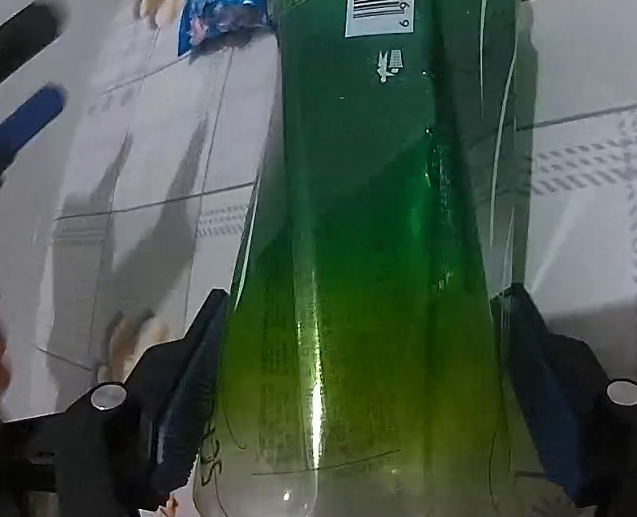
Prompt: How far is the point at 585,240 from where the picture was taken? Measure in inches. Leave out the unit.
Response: 4

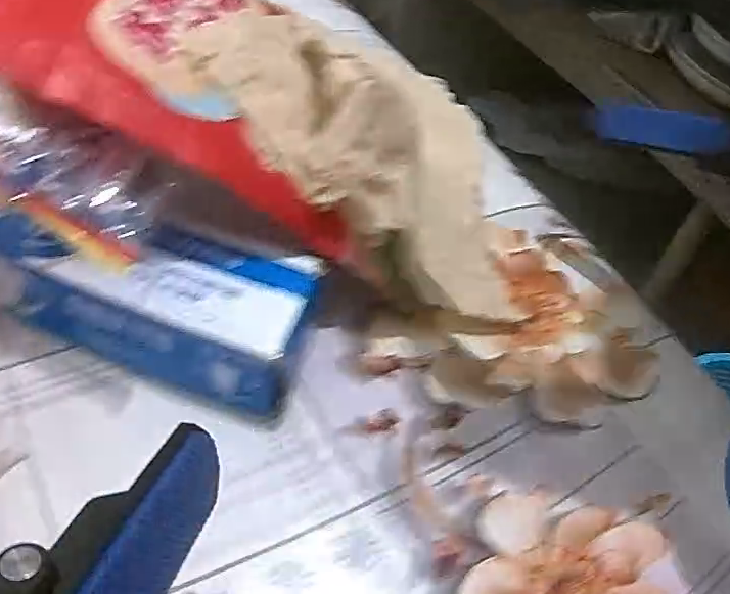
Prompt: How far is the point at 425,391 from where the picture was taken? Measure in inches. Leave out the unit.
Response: 9

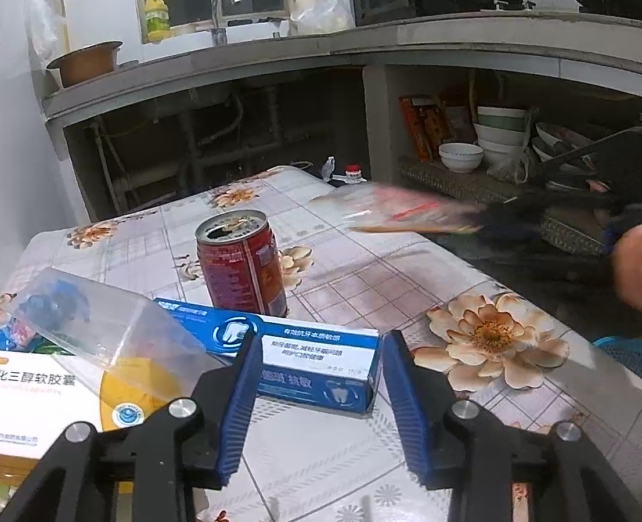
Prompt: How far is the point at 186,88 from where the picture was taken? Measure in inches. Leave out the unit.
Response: 36

